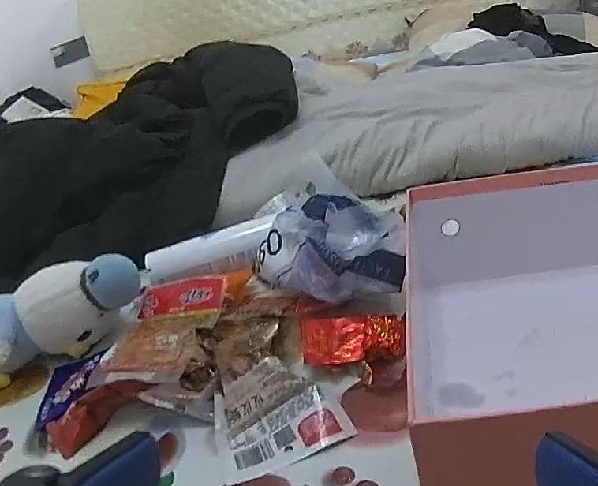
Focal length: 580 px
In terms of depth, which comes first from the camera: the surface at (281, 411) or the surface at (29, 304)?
The surface at (281, 411)
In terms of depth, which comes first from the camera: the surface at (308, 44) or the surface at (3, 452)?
The surface at (3, 452)
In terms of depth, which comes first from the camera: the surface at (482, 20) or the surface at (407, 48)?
The surface at (482, 20)
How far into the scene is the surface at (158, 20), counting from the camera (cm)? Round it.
200 cm
